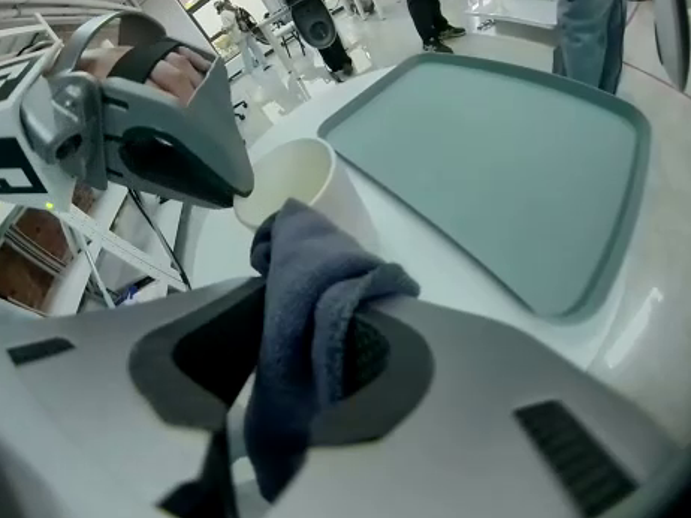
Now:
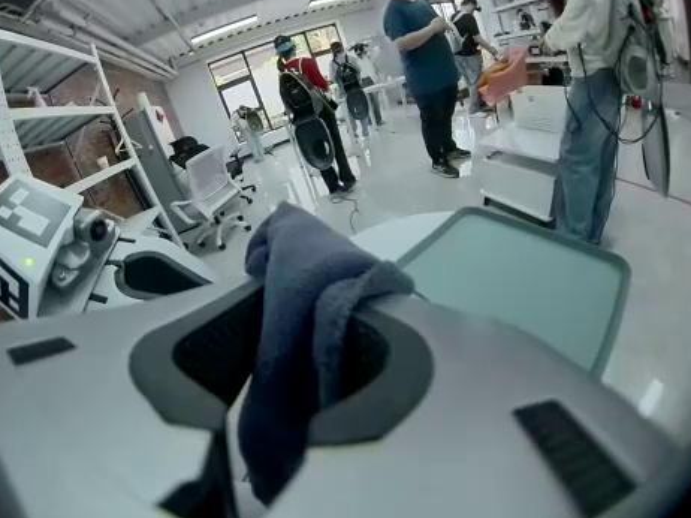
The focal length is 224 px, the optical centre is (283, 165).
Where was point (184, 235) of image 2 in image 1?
hidden
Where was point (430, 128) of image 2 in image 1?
[415, 1]
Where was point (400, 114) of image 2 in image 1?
[389, 0]
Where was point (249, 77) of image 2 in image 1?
out of view
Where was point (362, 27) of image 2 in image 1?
out of view
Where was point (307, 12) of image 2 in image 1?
out of view
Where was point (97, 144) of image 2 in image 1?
hidden
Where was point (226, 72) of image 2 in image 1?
out of view
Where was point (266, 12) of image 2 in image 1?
out of view
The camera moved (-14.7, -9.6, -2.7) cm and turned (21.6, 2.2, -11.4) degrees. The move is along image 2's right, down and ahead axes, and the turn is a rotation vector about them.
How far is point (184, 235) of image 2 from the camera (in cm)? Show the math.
Match in image 1: hidden, so can't triangulate
Estimated depth ≈ 230.0 cm
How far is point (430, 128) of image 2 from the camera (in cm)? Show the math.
Match in image 1: (415, 1)
Lens distortion: too large to triangulate
Estimated depth ≈ 164.0 cm
